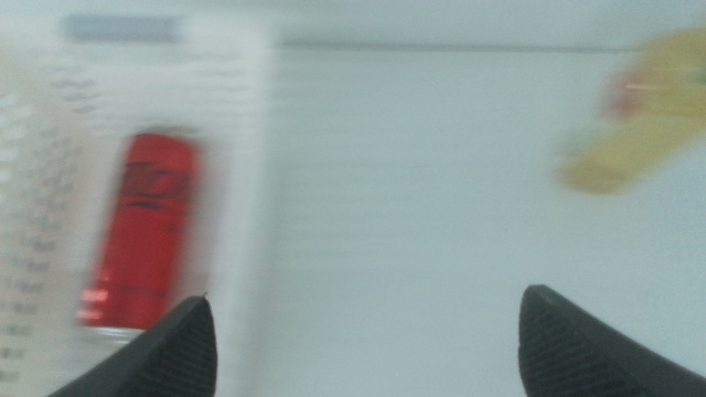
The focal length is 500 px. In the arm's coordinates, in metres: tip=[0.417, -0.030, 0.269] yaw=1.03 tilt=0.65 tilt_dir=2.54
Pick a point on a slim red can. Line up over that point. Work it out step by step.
Slim red can: at (128, 293)
Where the gripper would land: (349, 341)
Gap right in the image ≈ -0.145 m
Gap up in the image ≈ 0.034 m
Image right, in the arm's axes = (cos(yaw), sin(yaw)) = (cos(1.03), sin(1.03)) = (0.515, 0.857)
Image up, in the arm's axes = (-sin(yaw), cos(yaw)) = (-0.857, 0.515)
Move = gap right · image right + gap up · image up = -0.145 · (0.515, 0.857) + 0.034 · (-0.857, 0.515) = (-0.104, -0.107) m
Goal = tip + move = (0.417, -0.030) + (-0.104, -0.107) = (0.313, -0.137) m
Distance to move = √((-0.104)² + (-0.107)²) = 0.149 m
Lined up before moving (within 0.02 m)? 0.149 ≥ 0.02, so no
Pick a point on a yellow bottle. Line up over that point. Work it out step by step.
Yellow bottle: at (658, 108)
Where the gripper would land: (349, 341)
Gap right in the image ≈ 0.190 m
Gap up in the image ≈ 0.130 m
Image right, in the arm's axes = (cos(yaw), sin(yaw)) = (cos(1.03), sin(1.03)) = (0.515, 0.857)
Image up, in the arm's axes = (-sin(yaw), cos(yaw)) = (-0.857, 0.515)
Move = gap right · image right + gap up · image up = 0.190 · (0.515, 0.857) + 0.130 · (-0.857, 0.515) = (-0.014, 0.230) m
Goal = tip + move = (0.417, -0.030) + (-0.014, 0.230) = (0.403, 0.200) m
Distance to move = √((-0.014)² + 0.230²) = 0.230 m
Lined up before moving (within 0.02 m)? 0.230 ≥ 0.02, so no
